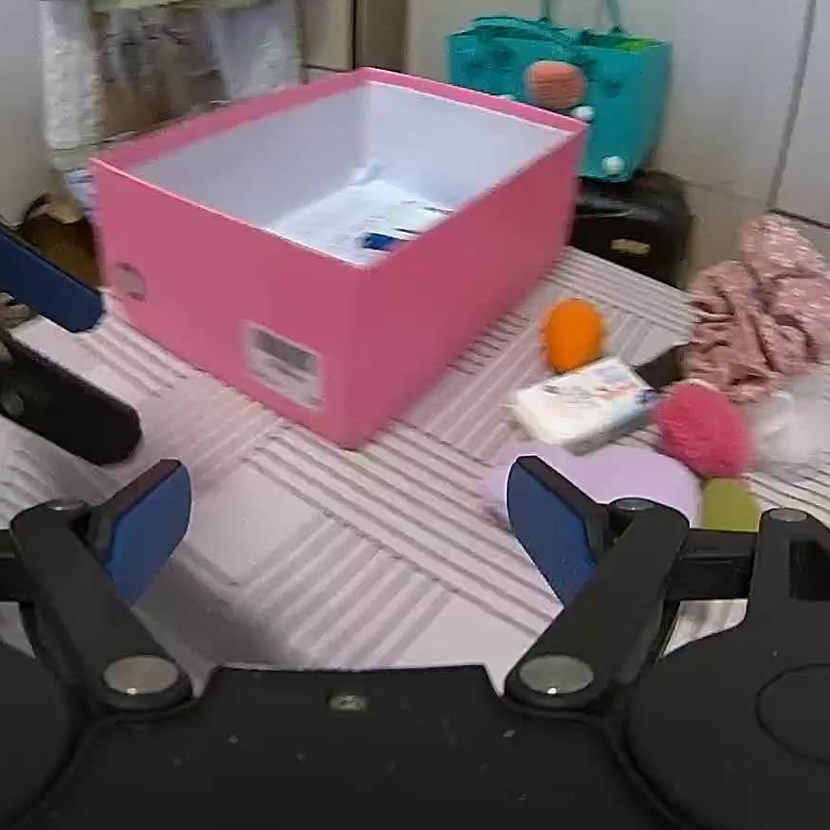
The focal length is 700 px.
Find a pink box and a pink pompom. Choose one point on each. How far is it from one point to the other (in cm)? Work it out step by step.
Pink box: pixel (233, 221), depth ≈ 32.8 cm
Pink pompom: pixel (704, 430), depth ≈ 31.0 cm
Difference across the image ≈ 25.0 cm
Depth difference = 32.8 − 31.0 = 1.8 cm
Total distance = √(difference across the image² + depth difference²) = √(25.0² + 1.8²) = 25.1 cm
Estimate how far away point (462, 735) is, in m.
0.050
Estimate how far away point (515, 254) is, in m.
0.438
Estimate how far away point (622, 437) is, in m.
0.366
